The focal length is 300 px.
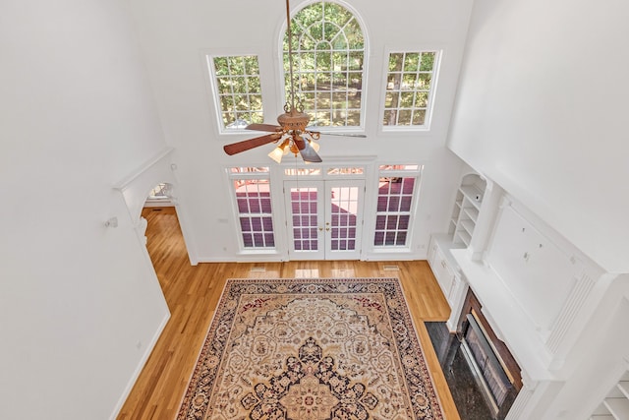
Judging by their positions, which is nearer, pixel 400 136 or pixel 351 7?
pixel 351 7

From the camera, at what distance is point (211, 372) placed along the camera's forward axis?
470cm

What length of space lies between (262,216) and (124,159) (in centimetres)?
292

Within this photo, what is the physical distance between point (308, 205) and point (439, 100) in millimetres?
3234

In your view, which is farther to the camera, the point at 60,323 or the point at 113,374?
the point at 113,374

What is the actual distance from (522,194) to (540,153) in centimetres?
50

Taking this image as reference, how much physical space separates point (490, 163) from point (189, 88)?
5102 millimetres

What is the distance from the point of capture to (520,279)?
383 centimetres

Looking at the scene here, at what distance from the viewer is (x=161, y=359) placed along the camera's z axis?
489 centimetres

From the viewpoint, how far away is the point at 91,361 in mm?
3689

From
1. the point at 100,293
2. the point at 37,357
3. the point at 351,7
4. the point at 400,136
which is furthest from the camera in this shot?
the point at 400,136

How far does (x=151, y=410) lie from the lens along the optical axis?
13.7ft

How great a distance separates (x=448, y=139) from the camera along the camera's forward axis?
565cm

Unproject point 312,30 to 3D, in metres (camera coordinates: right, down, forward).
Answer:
(-0.04, -3.04, 5.08)

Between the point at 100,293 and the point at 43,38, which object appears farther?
the point at 100,293

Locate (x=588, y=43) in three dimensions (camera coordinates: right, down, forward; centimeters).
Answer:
(245, -149, 267)

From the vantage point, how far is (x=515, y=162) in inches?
147

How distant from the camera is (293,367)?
15.5 ft

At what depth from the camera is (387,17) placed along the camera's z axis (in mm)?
4789

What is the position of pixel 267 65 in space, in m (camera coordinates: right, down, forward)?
(-0.80, -2.47, 5.11)

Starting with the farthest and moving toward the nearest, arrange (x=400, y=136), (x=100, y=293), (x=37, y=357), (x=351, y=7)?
(x=400, y=136)
(x=351, y=7)
(x=100, y=293)
(x=37, y=357)

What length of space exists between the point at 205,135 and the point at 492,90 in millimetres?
4821

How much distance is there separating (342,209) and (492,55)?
146 inches
